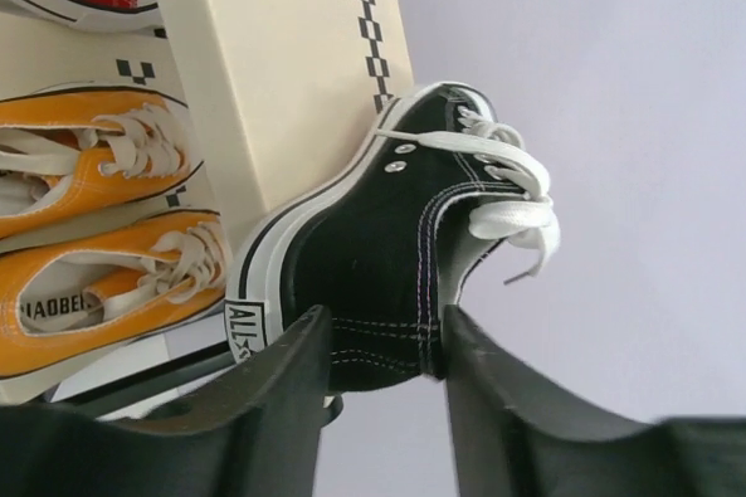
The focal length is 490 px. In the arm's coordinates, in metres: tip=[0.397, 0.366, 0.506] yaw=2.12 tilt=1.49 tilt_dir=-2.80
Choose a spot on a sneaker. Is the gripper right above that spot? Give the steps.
Sneaker: at (381, 247)
Going straight down, the gripper lands at: (385, 312)
Offset right in the picture: about -0.002 m
Offset up in the picture: about 0.021 m
Picture right, in the arm's axes = (cos(yaw), sin(yaw)) = (cos(2.12), sin(2.12)) = (-0.522, 0.853)
Picture up, in the arm's axes = (-sin(yaw), cos(yaw)) = (-0.853, -0.522)
Move = offset right * picture right + offset up * picture up = -0.002 * (-0.522, 0.853) + 0.021 * (-0.853, -0.522) = (-0.017, -0.013) m
New position = tip + move = (0.397, 0.366) + (-0.017, -0.013) = (0.380, 0.353) m
Distance to move = sqrt((-0.017)^2 + (-0.013)^2) = 0.021 m
Lined up (within 0.02 m)? 0.021 >= 0.02, so no
